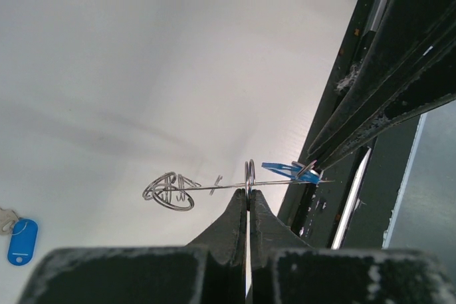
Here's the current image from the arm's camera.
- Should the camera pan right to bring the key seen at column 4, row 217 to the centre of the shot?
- No
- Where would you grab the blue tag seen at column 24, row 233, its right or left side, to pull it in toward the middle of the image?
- Right
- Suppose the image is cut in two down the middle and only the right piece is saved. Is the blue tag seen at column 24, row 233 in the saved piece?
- No
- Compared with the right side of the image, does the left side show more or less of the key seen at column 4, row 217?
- More
